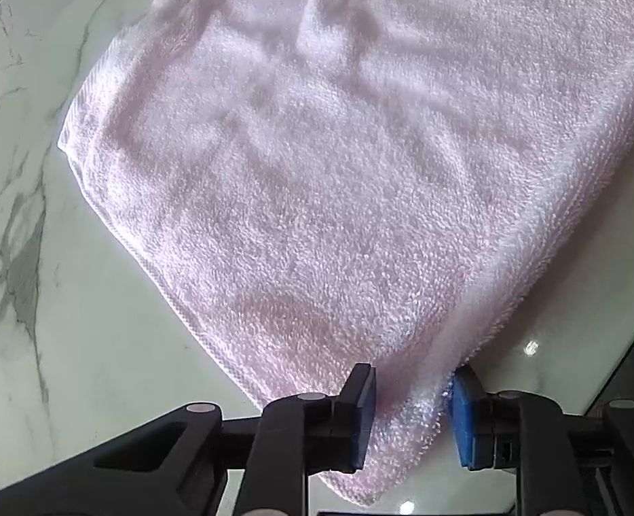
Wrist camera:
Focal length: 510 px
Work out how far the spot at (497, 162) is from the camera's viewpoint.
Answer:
I'd say 6.8 inches.
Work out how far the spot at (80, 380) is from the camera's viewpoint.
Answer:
I'd say 9.7 inches.
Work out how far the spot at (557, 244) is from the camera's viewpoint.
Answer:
I'd say 5.9 inches.
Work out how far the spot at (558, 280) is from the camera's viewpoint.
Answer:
I'd say 6.2 inches.
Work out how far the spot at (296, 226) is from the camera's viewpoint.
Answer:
I'd say 7.9 inches.
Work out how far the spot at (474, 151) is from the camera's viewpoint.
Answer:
I'd say 7.0 inches.
